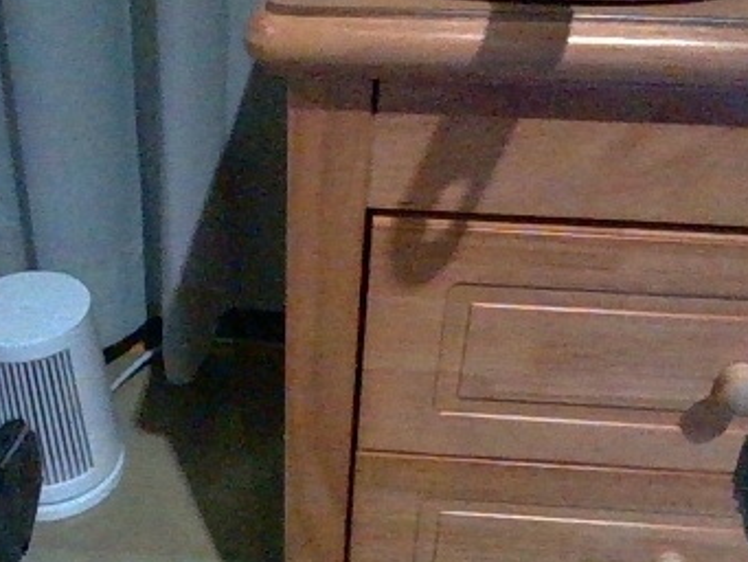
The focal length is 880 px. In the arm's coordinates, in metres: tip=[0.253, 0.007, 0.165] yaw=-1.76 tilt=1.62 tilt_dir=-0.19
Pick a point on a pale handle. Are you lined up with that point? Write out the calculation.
Pale handle: at (744, 394)
Spot straight below the gripper: below the image
Offset right in the image: about 0.207 m
Offset up in the image: about 0.270 m
Image right, in the arm's axes = (cos(yaw), sin(yaw)) = (cos(-1.76), sin(-1.76)) = (-0.188, -0.982)
Image up, in the arm's axes = (-sin(yaw), cos(yaw)) = (0.982, -0.188)
Move = offset right * image right + offset up * image up = 0.207 * (-0.188, -0.982) + 0.270 * (0.982, -0.188) = (0.226, -0.254) m
Target = tip + move = (0.253, 0.007) + (0.226, -0.254) = (0.479, -0.247) m
Length of the move = sqrt(0.226^2 + (-0.254)^2) = 0.340 m
Lined up (within 0.02 m)? 0.340 >= 0.02, so no
